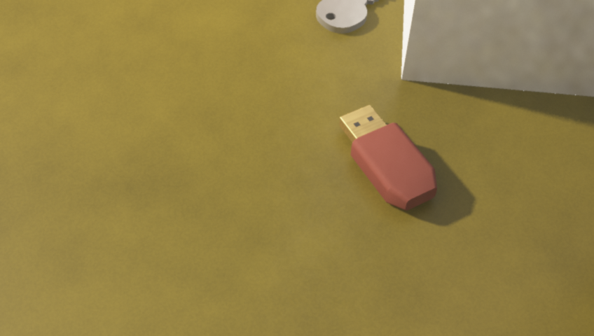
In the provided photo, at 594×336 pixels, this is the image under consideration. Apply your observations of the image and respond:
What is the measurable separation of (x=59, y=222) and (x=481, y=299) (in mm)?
130

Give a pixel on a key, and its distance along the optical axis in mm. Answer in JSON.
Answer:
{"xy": [342, 15], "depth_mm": 290}

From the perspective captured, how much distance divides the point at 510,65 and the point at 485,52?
0.011 meters

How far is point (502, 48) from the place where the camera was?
25.6 centimetres

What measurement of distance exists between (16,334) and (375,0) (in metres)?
0.179

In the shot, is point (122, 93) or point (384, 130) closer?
point (384, 130)

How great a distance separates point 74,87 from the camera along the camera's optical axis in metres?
0.269

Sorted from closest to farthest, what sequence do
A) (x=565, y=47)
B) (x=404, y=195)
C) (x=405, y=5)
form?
(x=404, y=195)
(x=565, y=47)
(x=405, y=5)

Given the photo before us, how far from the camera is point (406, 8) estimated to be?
282mm

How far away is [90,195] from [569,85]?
169 millimetres

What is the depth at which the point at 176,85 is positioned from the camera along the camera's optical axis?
270mm

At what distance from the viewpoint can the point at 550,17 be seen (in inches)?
9.58

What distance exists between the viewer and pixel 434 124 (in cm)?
26.0

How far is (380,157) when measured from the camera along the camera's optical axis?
24.0 centimetres

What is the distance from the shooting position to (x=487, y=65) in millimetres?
263

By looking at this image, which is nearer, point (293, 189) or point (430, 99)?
point (293, 189)

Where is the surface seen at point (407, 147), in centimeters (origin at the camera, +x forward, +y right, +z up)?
(24.2, 3.5, 0.7)

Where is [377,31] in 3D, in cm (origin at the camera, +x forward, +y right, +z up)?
(28.9, 3.1, 5.2)
